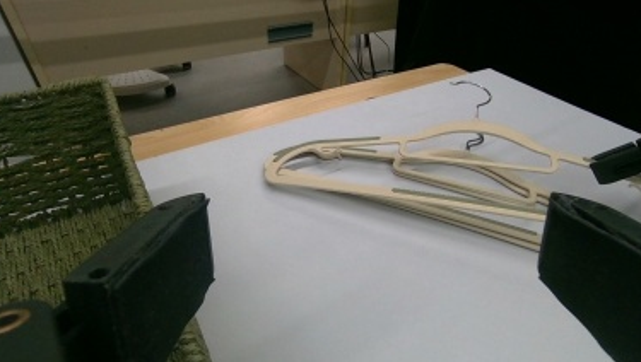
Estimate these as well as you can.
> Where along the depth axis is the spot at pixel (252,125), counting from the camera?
Roughly 0.534 m from the viewpoint.
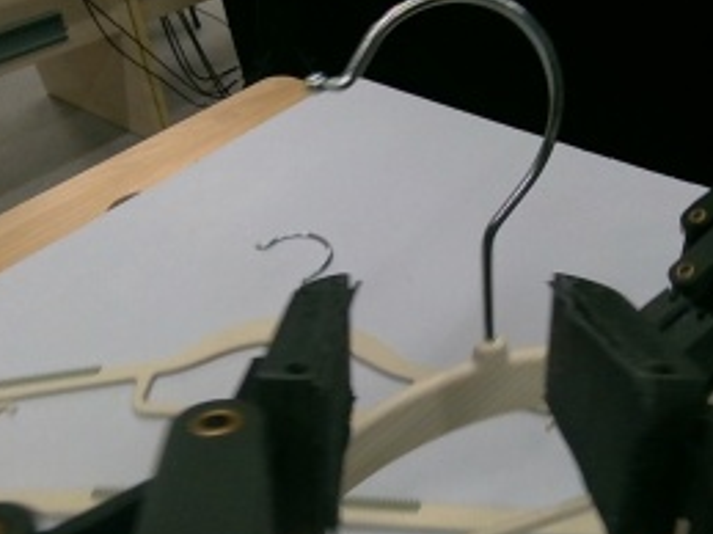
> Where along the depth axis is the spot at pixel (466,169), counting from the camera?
Roughly 0.470 m from the viewpoint.
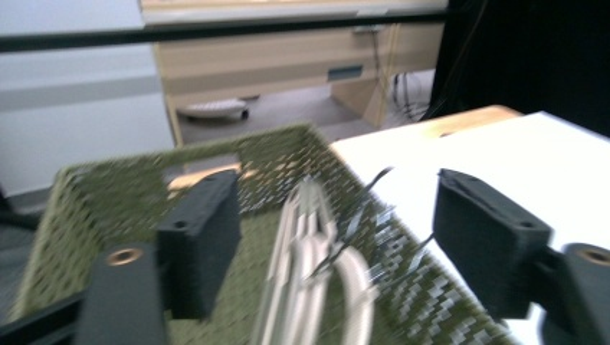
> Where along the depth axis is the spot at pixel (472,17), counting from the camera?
Roughly 1.369 m from the viewpoint.
